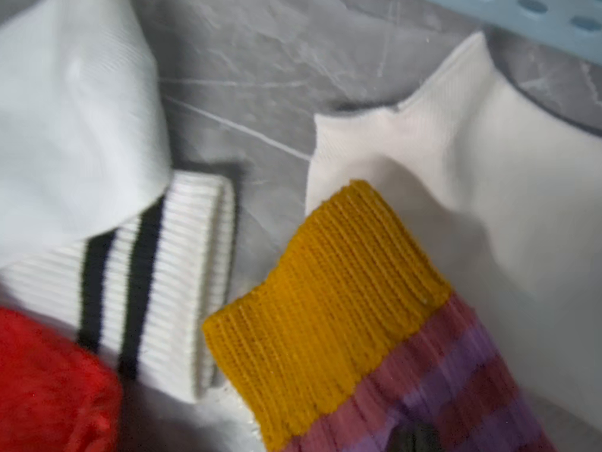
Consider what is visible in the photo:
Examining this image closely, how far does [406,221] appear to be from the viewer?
0.122 metres

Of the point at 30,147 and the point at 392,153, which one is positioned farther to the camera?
the point at 30,147

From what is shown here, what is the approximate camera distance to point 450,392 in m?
0.095

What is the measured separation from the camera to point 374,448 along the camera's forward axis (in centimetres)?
9.6

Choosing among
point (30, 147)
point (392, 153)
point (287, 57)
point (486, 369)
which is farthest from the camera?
point (30, 147)

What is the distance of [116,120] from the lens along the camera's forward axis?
0.477 feet

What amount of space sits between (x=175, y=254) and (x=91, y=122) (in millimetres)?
47

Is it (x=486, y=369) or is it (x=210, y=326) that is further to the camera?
(x=210, y=326)

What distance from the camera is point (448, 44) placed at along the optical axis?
0.123 meters

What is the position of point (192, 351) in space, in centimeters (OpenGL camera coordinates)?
(-3.4, -3.9, -14.8)

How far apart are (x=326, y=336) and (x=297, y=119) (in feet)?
0.234

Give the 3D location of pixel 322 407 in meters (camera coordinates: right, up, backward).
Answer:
(0.007, -0.044, -0.107)

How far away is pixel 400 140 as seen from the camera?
0.118 meters

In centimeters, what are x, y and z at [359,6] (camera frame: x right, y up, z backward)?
(2.1, 7.0, -13.5)

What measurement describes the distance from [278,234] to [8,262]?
3.84 inches

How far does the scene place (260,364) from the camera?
11.9cm

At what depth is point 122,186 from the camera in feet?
0.494

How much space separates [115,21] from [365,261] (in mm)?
111

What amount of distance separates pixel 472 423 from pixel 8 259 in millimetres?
167

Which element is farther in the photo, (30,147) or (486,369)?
(30,147)

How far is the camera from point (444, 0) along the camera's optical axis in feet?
0.378

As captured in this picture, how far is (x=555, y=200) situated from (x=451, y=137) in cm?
3.7

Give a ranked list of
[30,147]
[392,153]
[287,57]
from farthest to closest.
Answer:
[30,147]
[287,57]
[392,153]
